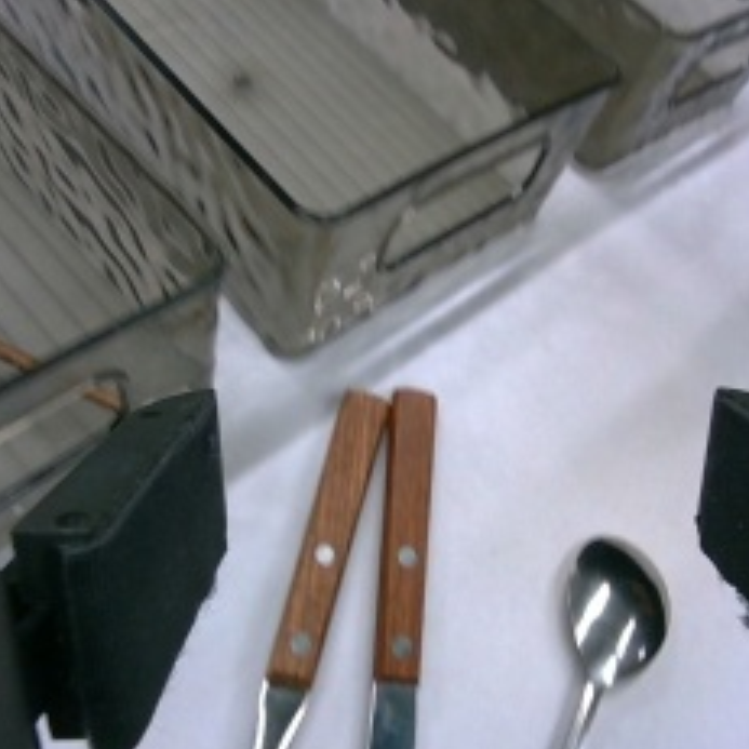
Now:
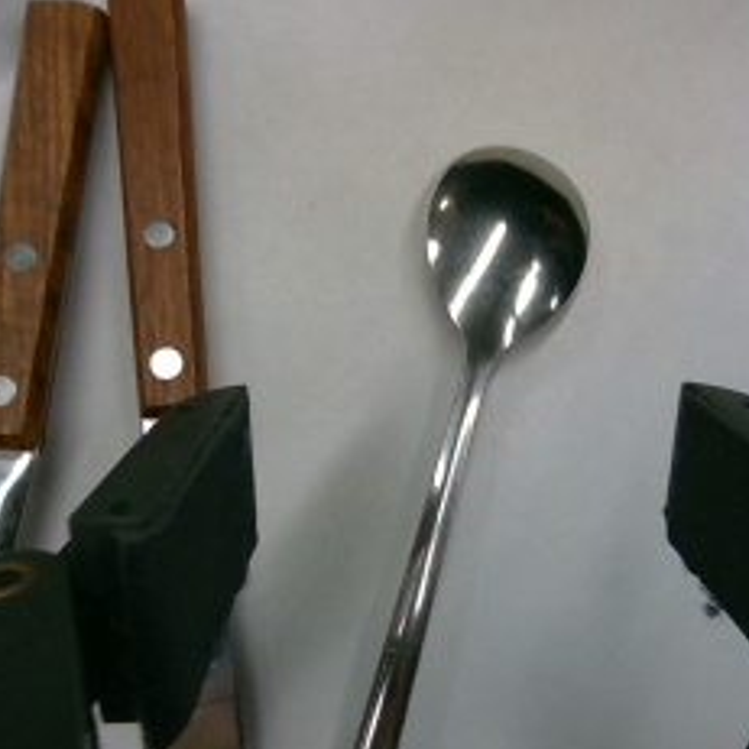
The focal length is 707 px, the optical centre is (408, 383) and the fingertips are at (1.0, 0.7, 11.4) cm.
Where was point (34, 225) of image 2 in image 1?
[335, 535]
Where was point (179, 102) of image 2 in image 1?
[428, 471]
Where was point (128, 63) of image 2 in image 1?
[401, 442]
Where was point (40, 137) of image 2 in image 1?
[346, 478]
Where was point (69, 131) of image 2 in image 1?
[363, 478]
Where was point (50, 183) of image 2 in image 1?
[348, 509]
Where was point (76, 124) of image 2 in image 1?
[366, 475]
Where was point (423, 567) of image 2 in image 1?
out of view
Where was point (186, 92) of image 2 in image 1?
[431, 466]
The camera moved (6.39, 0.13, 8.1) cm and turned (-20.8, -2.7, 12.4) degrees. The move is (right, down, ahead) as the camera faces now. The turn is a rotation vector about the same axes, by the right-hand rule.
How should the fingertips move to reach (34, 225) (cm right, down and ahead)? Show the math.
Match in image 1: (335, 535)
Lens distortion: small
Corrected for the turn = (335, 535) rotated by (20.8, 2.7, -12.4) degrees = (375, 285)
Disparity in x = 375 - 34 = 341 px
Pixels from centre = 375 - 408 = -33 px
Depth = (focal length * move right - pixels from centre * move ahead) / disparity = (707 * 6.39 - (-33) * 8.1) / 341 = (4517.73 - (-267.3)) / 341 = 4785.03 / 341 = 14.0 cm
Right of the camera = (x - centre x) * depth / focal length = (34 - 408) * 14.0 / 707 = -7.4 cm
Down from the camera = (y - centre y) * depth / focal length = (225 - 383) * 14.0 / 707 = -3.1 cm
From the fingertips = (right, down, depth) - fingertips = (-7.4, -3.1, 14.0) - (1.0, 0.7, 11.4) = (-8.4, -3.8, 2.6) cm
Between the fingers? no
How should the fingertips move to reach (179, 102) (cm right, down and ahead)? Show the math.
Match in image 1: (428, 471)
Lens distortion: small
Corrected for the turn = (428, 471) rotated by (20.8, 2.7, -12.4) degrees = (453, 202)
Disparity in x = 453 - 179 = 274 px
Pixels from centre = 453 - 408 = 45 px
Depth = (focal length * move right - pixels from centre * move ahead) / disparity = (707 * 6.39 - 45 * 8.1) / 274 = (4517.73 - 364.5) / 274 = 4153.23 / 274 = 15.2 cm
Right of the camera = (x - centre x) * depth / focal length = (179 - 408) * 15.2 / 707 = -4.9 cm
Down from the camera = (y - centre y) * depth / focal length = (102 - 383) * 15.2 / 707 = -6.0 cm
From the fingertips = (right, down, depth) - fingertips = (-4.9, -6.0, 15.2) - (1.0, 0.7, 11.4) = (-5.9, -6.7, 3.8) cm
Between the fingers? no
